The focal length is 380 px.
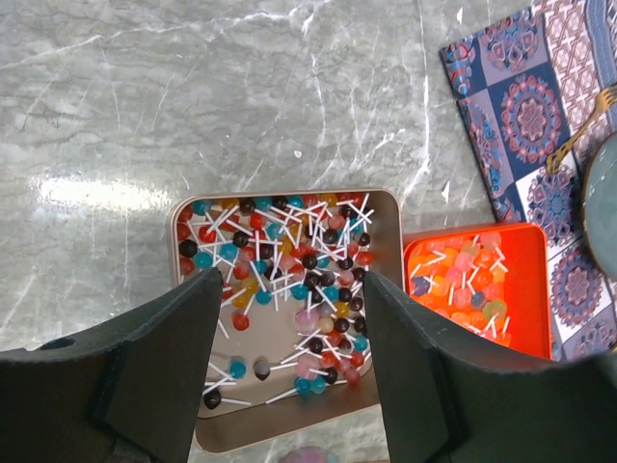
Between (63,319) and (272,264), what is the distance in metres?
0.162

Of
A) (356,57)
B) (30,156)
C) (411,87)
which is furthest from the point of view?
(411,87)

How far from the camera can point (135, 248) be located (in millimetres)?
290

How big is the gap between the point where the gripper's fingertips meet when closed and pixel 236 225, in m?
0.160

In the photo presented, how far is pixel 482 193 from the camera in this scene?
43.3 centimetres

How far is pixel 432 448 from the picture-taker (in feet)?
0.239

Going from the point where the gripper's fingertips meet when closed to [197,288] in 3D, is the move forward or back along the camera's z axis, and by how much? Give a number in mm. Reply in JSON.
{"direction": "back", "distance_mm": 30}

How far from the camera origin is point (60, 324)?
272 millimetres

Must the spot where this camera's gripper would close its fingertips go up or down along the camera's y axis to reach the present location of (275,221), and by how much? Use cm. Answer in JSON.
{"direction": "up", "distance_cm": 2.8}

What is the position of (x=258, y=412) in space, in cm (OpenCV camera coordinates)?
(-4.1, 15.2, 32.0)

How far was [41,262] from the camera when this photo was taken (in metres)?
0.267

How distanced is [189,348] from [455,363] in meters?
0.079

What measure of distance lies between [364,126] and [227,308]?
0.702 feet

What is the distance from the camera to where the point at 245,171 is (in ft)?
1.059

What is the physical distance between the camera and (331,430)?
36.4 cm

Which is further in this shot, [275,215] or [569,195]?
[569,195]

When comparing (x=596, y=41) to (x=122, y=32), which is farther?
(x=596, y=41)

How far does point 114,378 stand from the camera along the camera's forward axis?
69 millimetres

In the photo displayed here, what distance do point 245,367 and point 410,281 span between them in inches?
7.19

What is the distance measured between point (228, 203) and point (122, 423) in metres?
0.243

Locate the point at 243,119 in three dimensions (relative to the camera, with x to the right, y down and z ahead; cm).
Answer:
(-5.4, -9.8, 32.1)

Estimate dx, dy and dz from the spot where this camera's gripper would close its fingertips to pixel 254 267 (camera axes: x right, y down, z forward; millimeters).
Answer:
(-38, 10, 163)

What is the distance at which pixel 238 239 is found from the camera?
30.8 centimetres

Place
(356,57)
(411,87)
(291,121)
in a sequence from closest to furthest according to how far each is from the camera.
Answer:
(291,121), (356,57), (411,87)

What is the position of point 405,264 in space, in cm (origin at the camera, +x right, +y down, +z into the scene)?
(8.5, 2.7, 32.6)

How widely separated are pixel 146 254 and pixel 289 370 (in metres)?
0.162

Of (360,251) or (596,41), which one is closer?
(360,251)
